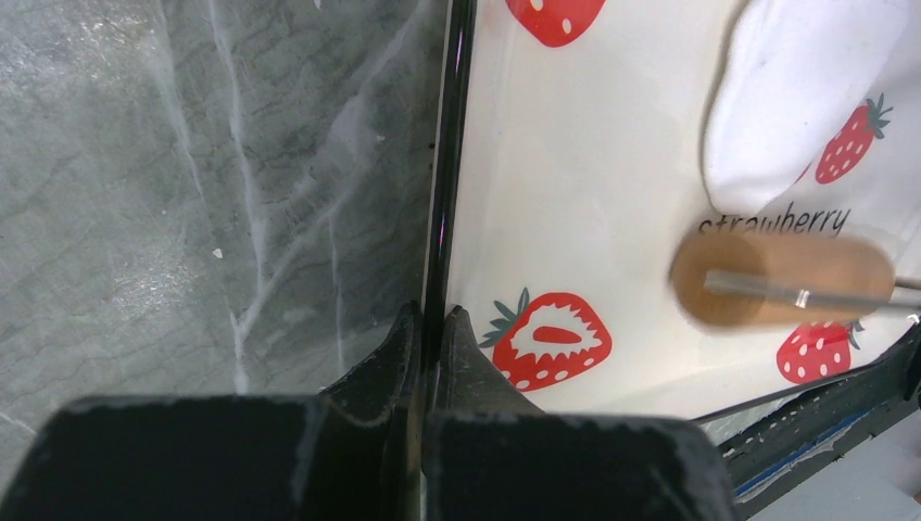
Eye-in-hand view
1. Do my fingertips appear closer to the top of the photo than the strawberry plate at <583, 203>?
No.
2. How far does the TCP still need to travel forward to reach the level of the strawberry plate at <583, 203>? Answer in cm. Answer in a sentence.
For the fingertips to be even with the strawberry plate at <583, 203>, the arm must advance 3.7 cm.
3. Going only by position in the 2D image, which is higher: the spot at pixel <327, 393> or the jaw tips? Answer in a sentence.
In the 2D image, the jaw tips appear higher than the spot at pixel <327, 393>.
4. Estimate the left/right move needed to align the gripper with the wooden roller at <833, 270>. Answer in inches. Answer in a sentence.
Lining my fingers up with the wooden roller at <833, 270> takes a sideways move of 6.4 in right.
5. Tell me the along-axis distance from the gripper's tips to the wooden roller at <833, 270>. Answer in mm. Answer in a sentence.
The wooden roller at <833, 270> lies ahead of the gripper tips, along the gripper axis, by 41 mm.
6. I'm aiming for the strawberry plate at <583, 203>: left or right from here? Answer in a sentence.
For alignment with the strawberry plate at <583, 203>, the direction of travel is right.
